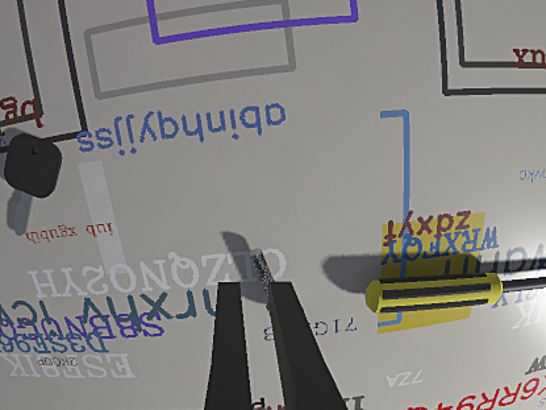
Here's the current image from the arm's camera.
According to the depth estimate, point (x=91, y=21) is 0.15 metres from the camera.
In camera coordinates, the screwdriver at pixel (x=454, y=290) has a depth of 0.19 metres.
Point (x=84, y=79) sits 0.16 metres from the camera.
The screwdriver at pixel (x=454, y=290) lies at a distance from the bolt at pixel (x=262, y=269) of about 0.09 metres.
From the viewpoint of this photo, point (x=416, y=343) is 0.22 metres away.
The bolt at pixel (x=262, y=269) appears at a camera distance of 0.19 metres.
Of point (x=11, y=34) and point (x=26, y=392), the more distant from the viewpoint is point (x=26, y=392).
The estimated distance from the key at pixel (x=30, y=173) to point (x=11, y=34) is 0.06 metres.
